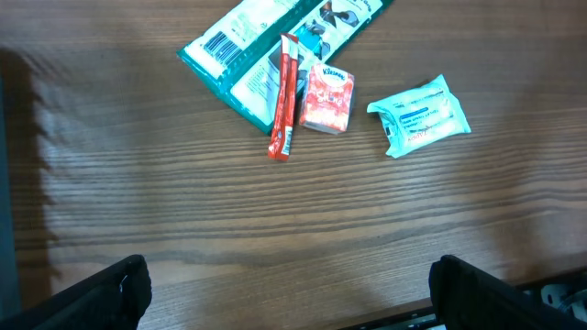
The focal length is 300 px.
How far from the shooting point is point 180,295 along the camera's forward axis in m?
0.31

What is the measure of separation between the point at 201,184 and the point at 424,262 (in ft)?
0.94

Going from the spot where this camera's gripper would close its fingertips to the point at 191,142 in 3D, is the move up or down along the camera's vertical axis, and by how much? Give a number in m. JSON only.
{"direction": "up", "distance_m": 0.060}

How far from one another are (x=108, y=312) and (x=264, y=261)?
0.27m

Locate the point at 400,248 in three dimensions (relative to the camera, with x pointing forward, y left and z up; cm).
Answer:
(36.6, -13.1, -10.3)

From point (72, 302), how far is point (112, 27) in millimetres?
375

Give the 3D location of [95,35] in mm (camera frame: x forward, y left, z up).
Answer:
(338, 228, 150)

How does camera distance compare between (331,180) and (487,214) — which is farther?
(487,214)

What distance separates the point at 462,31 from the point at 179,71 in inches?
15.74

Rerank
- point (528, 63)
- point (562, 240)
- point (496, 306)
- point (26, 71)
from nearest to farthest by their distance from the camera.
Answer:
1. point (496, 306)
2. point (26, 71)
3. point (562, 240)
4. point (528, 63)

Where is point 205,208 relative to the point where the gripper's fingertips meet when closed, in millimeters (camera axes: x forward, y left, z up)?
(236, 97, -14)

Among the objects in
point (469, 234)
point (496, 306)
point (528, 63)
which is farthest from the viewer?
point (528, 63)

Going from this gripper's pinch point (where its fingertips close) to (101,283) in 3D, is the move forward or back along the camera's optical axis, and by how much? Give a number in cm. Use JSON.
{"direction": "back", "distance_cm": 2.2}

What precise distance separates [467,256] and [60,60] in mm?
539

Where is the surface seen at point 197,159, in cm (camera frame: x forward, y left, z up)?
(33.8, 11.0, 0.8)

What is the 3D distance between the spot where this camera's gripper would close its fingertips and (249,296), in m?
0.26

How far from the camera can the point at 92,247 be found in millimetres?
306

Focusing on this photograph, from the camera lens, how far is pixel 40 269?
295 millimetres

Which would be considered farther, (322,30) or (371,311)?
(322,30)

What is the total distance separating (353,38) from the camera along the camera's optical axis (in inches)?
15.62

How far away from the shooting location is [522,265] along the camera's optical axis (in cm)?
39.4

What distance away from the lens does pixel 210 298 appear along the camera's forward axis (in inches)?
12.56

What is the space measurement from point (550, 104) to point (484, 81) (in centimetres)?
11.4

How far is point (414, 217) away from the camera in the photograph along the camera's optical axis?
0.38 m

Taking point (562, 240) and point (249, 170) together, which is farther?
point (562, 240)

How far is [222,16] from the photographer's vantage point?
0.37m

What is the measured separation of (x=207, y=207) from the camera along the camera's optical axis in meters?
0.33
